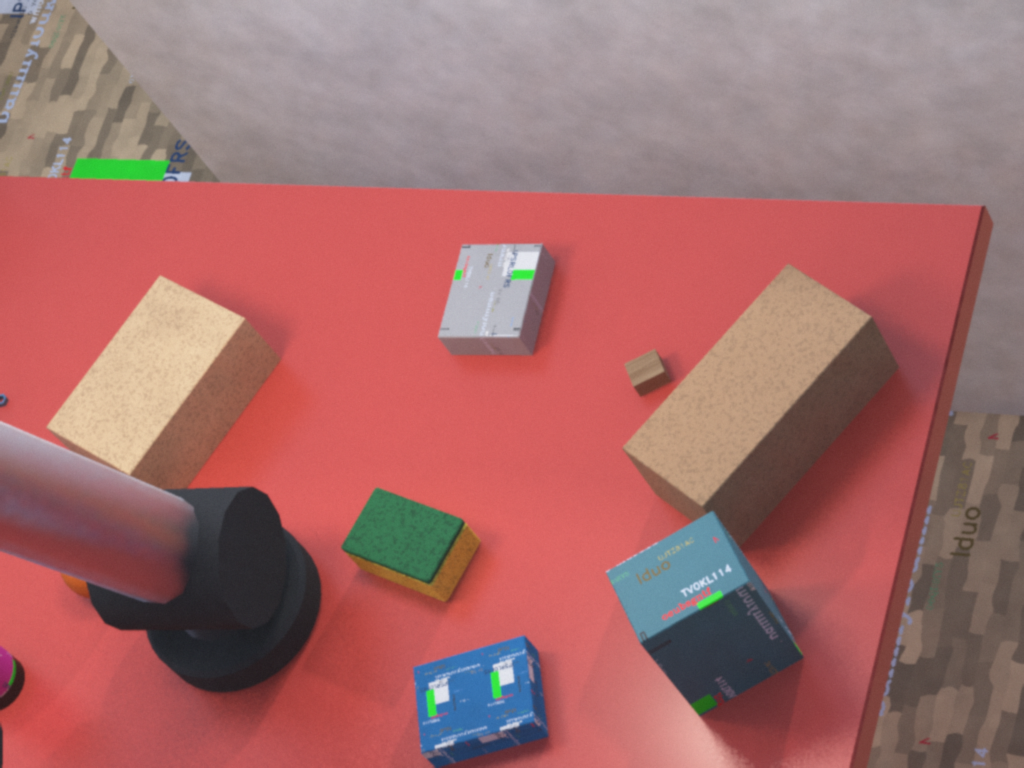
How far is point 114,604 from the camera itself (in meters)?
2.13

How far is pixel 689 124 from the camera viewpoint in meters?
2.63

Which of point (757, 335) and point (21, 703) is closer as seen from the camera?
point (757, 335)

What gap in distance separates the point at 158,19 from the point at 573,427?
2.469 ft

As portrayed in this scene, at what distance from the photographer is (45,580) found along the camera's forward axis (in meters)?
2.32

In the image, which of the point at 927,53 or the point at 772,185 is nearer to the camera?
the point at 927,53

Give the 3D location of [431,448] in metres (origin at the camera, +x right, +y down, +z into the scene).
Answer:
(-0.063, 0.050, 2.242)

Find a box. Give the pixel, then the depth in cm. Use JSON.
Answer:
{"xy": [480, 702], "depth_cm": 207.6}

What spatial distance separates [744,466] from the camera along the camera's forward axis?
2.04m

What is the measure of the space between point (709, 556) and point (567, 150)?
0.86 metres

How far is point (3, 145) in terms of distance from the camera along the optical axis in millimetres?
3741

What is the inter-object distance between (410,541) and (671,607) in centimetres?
28.7

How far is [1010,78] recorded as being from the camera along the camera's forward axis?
7.954 ft

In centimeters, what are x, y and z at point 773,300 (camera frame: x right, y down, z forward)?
(19.1, -6.1, 209.7)

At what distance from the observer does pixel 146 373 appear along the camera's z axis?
2.30m

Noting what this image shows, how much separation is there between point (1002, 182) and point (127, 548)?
94.9cm

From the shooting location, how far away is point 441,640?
2.15m

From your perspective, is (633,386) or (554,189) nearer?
(633,386)
